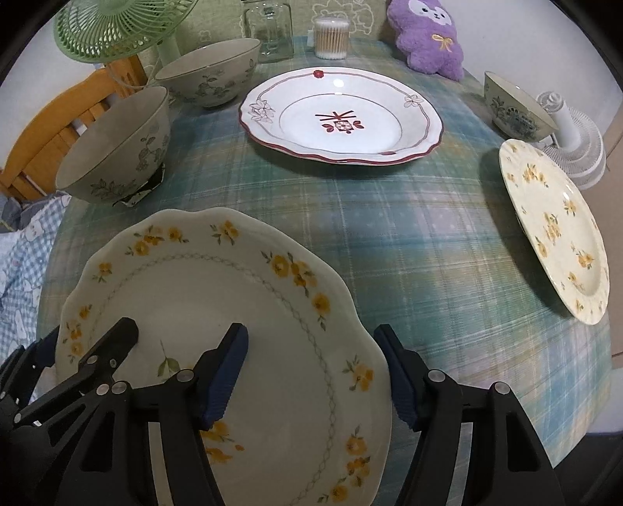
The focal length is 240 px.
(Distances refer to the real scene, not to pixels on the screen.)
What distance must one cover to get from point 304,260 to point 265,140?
0.311 ft

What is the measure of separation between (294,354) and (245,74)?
0.852 ft

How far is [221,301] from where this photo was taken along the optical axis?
0.126 metres

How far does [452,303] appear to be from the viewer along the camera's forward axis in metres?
0.132

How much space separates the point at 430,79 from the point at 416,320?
1.241 feet

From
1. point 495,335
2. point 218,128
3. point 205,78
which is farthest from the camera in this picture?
point 218,128

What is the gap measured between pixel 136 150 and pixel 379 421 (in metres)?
0.206

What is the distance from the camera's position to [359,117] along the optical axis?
7.62 inches

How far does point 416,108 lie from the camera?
0.174m

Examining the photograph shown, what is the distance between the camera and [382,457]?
0.069 m

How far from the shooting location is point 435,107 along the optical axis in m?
0.220

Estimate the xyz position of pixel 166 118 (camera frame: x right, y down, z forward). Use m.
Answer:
(-0.112, -0.116, 0.136)

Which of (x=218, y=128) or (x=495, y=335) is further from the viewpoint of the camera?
(x=218, y=128)

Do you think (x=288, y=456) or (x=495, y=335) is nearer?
(x=288, y=456)

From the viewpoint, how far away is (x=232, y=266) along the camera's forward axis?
4.92 inches

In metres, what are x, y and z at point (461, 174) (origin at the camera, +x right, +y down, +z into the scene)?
(0.138, -0.083, 0.174)

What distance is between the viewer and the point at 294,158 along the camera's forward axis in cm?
17.9
